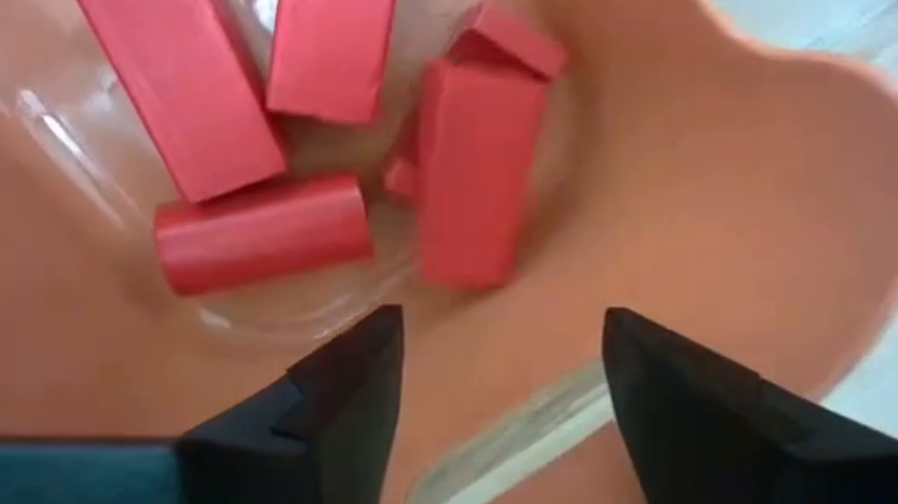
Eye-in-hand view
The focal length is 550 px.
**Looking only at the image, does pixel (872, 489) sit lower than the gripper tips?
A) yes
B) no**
A

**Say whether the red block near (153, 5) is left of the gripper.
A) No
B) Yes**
B

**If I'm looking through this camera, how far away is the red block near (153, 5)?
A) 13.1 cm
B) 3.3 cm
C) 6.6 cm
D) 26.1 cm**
A

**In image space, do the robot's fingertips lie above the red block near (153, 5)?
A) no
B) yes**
A

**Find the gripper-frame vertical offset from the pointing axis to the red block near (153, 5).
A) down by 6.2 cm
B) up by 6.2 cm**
B

